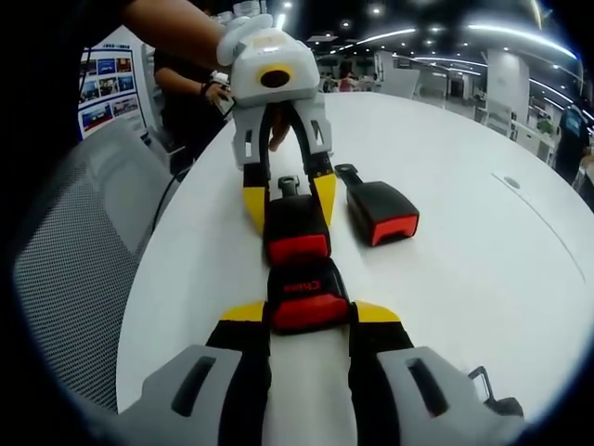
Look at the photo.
What depth would a depth sensor at the camera report for the spot at [262, 211] in centimetres? Answer in a sentence.
=> It's about 18.5 centimetres away.
Checking: how far is the spot at [373, 137] from my camera right now in centimetres? Tell me briefly.
=> Maybe 41.1 centimetres.
what is distance of the spot at [419, 325] to the camera
Give it in centimetres. Answer in a sentence.
=> I'd say 11.0 centimetres.
Check: the spot at [390, 81] nearer than 200 centimetres to camera?
=> yes
How far does the camera sit from the spot at [238, 61] in centimetres? Tell me briefly.
=> Roughly 10.3 centimetres from the viewpoint.
20 centimetres — is the spot at [280, 154] closer than that to the camera?
=> no
